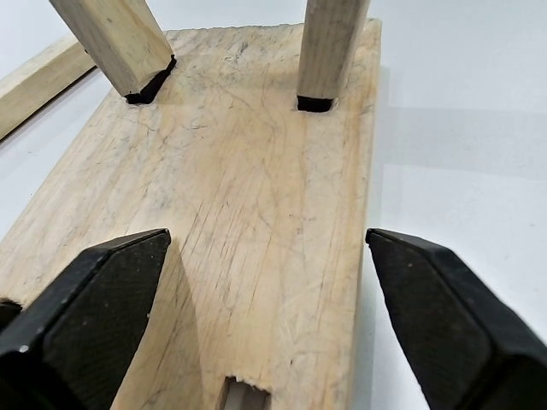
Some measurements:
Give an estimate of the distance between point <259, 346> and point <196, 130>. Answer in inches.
4.0 inches
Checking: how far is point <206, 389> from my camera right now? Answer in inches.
3.1 inches
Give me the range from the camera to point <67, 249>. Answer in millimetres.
107 millimetres
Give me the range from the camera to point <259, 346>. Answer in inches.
3.2 inches
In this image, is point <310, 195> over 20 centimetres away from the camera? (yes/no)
no
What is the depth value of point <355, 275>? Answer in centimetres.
8.7 centimetres
